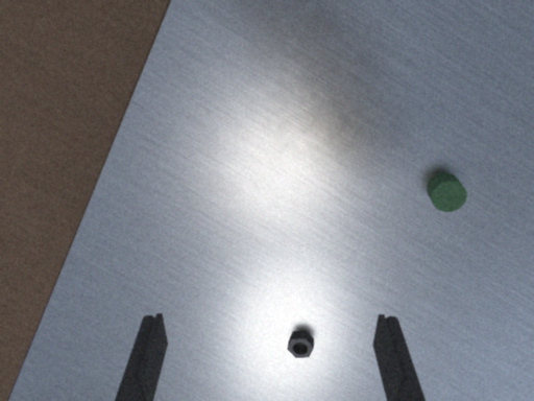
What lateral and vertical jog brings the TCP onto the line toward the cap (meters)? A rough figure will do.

Shift 0.09 meters right and 0.00 meters up.

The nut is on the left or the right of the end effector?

Pretty sure it's right.

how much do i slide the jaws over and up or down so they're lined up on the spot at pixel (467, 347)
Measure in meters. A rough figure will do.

0.13 meters right and 0.11 meters down.

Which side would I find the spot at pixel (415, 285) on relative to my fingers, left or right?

It's right for the spot at pixel (415, 285).

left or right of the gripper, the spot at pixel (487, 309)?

Hmm, right.

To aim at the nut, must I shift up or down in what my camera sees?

Head down to aim at the nut.

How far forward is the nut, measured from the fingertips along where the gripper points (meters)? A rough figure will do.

It's 0.09 meters.

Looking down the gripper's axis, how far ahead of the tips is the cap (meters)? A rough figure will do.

0.09 meters more.

